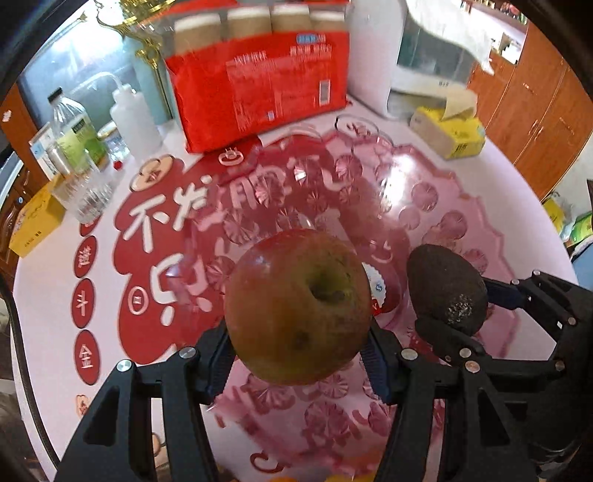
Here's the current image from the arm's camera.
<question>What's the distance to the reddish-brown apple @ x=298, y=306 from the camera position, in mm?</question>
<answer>71 mm</answer>
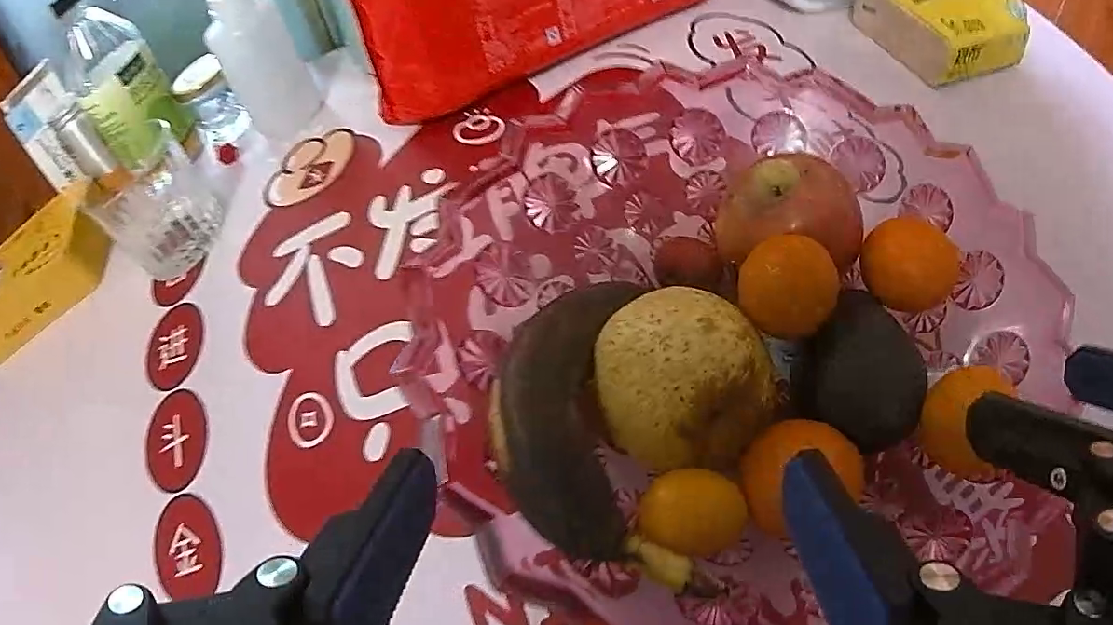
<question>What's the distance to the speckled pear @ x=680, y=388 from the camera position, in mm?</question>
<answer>183 mm</answer>
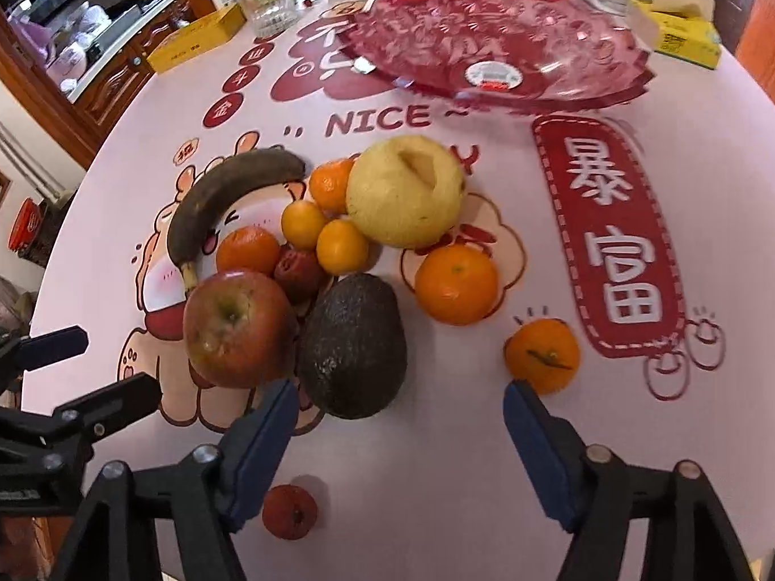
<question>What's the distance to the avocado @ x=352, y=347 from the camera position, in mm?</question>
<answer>154 mm</answer>
